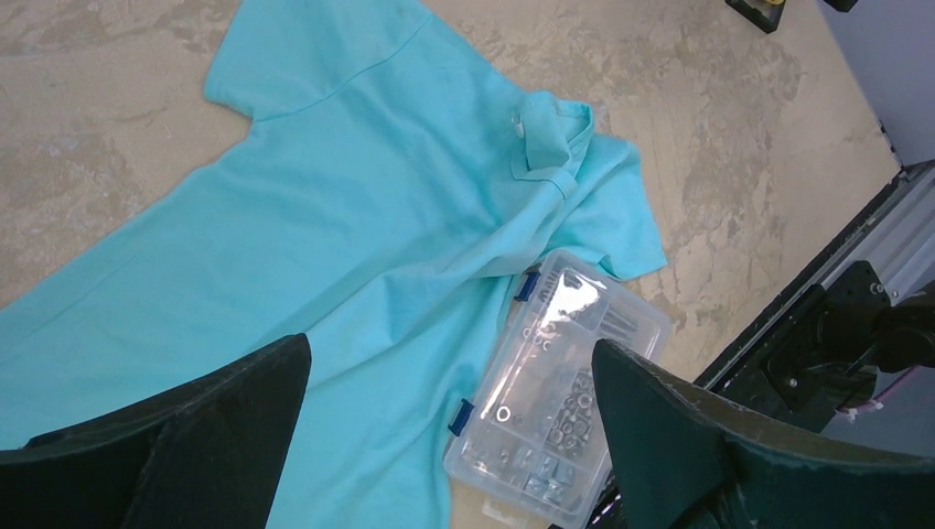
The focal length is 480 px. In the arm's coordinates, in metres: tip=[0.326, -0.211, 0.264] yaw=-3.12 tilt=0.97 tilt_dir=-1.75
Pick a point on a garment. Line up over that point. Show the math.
Garment: pixel (355, 234)
Going straight down, the gripper lands at: (377, 326)
Offset right in the picture ≈ -0.017 m
Offset up in the picture ≈ 0.073 m
Picture right, in the arm's axes = (cos(yaw), sin(yaw)) = (cos(-3.12), sin(-3.12)) = (-1.000, -0.022)
Picture up, in the arm's axes = (-sin(yaw), cos(yaw)) = (0.022, -1.000)
Move = offset right * picture right + offset up * picture up = -0.017 * (-1.000, -0.022) + 0.073 * (0.022, -1.000) = (0.019, -0.073) m
New position = tip + move = (0.326, -0.211) + (0.019, -0.073) = (0.345, -0.284) m
Length of the move = sqrt(0.019^2 + (-0.073)^2) = 0.075 m
Lined up to begin with (within 0.02 m)? 0.075 >= 0.02, so no
